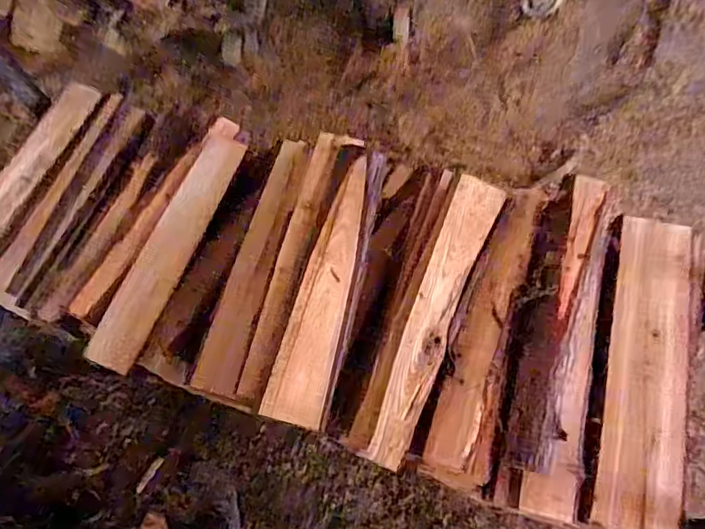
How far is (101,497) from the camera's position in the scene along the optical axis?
1.164m

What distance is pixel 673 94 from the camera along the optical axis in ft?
4.985

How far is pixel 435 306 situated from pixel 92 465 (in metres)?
0.858

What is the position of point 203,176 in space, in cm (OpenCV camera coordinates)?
(-30.1, -17.8, 109.4)

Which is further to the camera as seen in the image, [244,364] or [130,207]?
[130,207]

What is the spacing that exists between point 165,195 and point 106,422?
53.8 centimetres

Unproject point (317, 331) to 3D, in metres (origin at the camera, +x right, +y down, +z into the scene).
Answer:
(-0.055, 0.106, 0.853)

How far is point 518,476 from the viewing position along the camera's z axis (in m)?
0.776

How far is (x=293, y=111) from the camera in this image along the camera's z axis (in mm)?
1542

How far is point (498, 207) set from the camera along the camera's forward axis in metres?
0.955

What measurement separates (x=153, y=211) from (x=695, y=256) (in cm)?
100.1

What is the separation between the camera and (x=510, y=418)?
0.800 m

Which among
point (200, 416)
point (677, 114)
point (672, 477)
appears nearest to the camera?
point (672, 477)

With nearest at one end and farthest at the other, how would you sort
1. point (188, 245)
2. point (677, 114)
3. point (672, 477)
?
1. point (672, 477)
2. point (188, 245)
3. point (677, 114)

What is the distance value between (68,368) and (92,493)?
0.277 metres

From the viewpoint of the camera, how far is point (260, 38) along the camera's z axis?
1561 mm

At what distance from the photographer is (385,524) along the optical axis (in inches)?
43.57

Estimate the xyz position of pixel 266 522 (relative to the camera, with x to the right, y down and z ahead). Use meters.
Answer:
(-0.177, 0.535, 1.120)

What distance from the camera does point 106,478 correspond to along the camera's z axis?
1.175m

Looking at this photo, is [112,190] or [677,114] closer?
[112,190]

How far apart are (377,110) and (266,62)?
0.366 meters

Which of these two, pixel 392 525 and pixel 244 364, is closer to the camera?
pixel 244 364

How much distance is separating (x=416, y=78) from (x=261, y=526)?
1232mm
